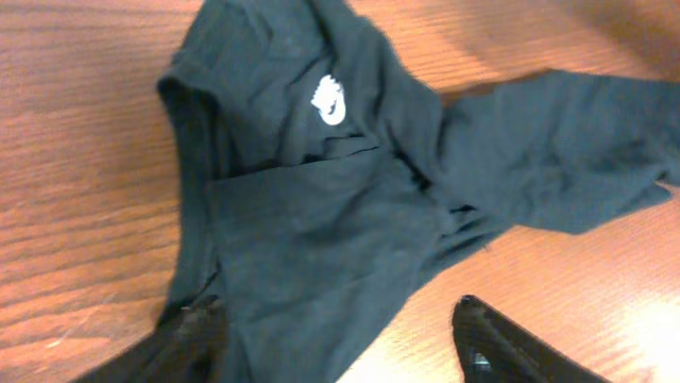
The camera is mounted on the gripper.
Give me the range from the camera to pixel <317, 288>. Give it in m.
0.209 meters
Say how far pixel <317, 288> is from pixel <545, 43>. Give it in m.
0.332 meters
How far is pixel <373, 70> to pixel <334, 127>, in m?
0.047 meters
What is the distance between the camera and pixel <592, 197>, in m?
0.283 meters
camera to pixel <373, 70> distance pls
Give it in m.
0.233 meters
How far is pixel <34, 200> away from pixel <592, 197>, in m?
0.392 meters
Camera-to-pixel <545, 43> range, in m?
0.345 meters
